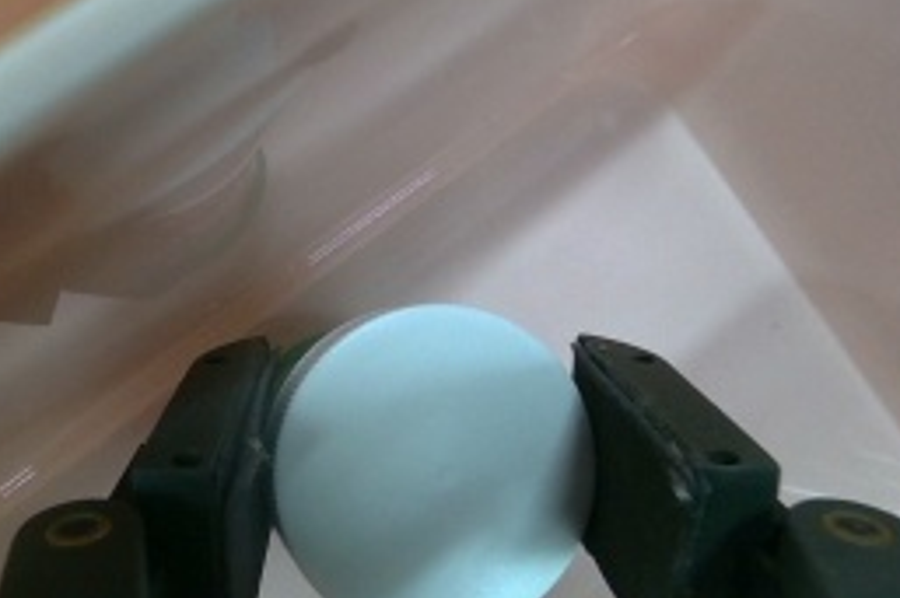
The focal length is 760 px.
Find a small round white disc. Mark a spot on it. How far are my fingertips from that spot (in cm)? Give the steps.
Where the fingertips would meet: at (415, 400), depth ≈ 11.4 cm
Small round white disc: at (425, 470), depth ≈ 7.6 cm
Ahead = object depth - fingertip depth = 7.6 - 11.4 = -3.8 cm
Right of the fingertips ≈ -0.2 cm
Down from the fingertips ≈ 0.5 cm
Straight-line distance = √(ahead² + right² + down²) = √((-3.8)² + (-0.2)² + 0.5²) = 3.8 cm
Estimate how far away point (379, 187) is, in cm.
15.4
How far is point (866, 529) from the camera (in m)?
0.067
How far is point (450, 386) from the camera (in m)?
0.078
